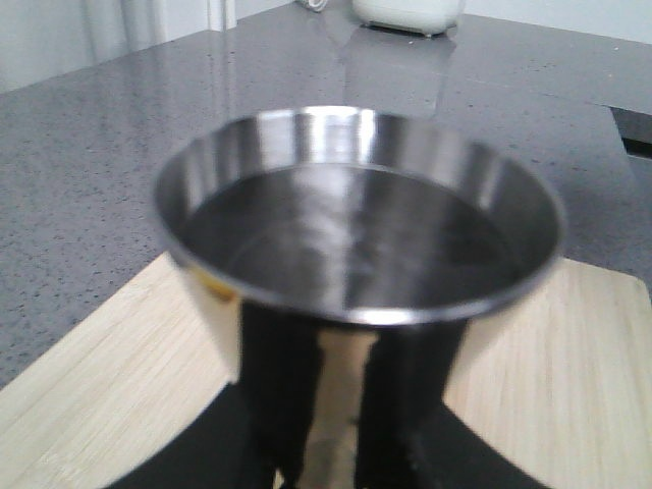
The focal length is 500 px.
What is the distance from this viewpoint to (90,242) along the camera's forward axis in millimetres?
329

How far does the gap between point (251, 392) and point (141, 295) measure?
0.703ft

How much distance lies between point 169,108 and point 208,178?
0.48 m

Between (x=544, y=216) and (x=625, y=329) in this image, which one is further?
(x=625, y=329)

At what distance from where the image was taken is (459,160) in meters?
0.11

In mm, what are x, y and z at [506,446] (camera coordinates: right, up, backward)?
(75, -93, -212)

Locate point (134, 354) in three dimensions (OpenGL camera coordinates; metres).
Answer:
(-0.088, -0.060, -0.233)

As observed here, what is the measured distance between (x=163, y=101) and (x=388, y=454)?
0.54m

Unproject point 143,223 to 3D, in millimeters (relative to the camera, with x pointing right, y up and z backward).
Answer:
(-129, 0, -354)

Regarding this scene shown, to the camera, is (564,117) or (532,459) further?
(564,117)

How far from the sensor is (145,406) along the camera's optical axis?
0.21 m

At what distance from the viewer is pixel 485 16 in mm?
1257

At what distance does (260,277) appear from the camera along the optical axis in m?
0.11

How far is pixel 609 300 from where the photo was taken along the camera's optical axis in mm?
301

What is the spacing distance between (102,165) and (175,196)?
370mm

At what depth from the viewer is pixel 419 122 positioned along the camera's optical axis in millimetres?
108

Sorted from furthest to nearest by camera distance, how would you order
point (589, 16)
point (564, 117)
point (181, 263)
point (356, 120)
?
point (589, 16) → point (564, 117) → point (356, 120) → point (181, 263)

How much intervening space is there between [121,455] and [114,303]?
87 mm

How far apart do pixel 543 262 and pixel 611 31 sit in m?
1.36

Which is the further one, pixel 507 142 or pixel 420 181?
pixel 507 142

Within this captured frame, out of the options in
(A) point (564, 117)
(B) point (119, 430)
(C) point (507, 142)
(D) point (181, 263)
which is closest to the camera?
(D) point (181, 263)

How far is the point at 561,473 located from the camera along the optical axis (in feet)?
0.67

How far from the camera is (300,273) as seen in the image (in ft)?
0.37
